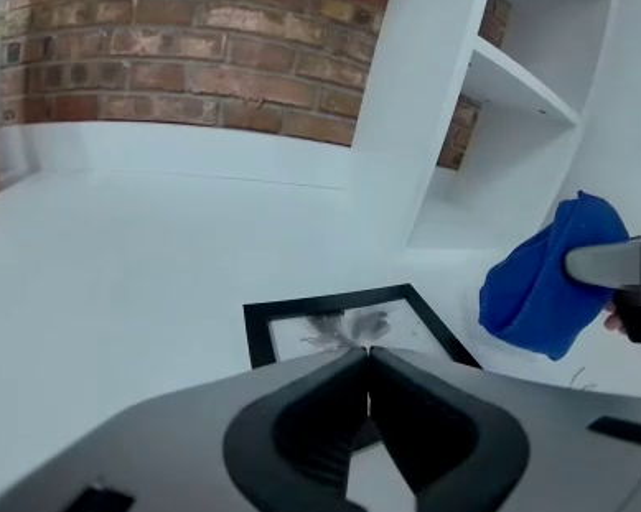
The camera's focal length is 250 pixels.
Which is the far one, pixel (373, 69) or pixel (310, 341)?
Pixel (373, 69)
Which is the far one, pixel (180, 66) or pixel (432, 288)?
Pixel (180, 66)
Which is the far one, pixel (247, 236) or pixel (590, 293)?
Pixel (247, 236)
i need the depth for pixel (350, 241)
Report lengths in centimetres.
About 31.7 cm
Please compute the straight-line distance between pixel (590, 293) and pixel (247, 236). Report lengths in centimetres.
About 32.6 cm
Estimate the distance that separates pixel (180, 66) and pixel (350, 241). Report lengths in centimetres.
About 42.9 cm
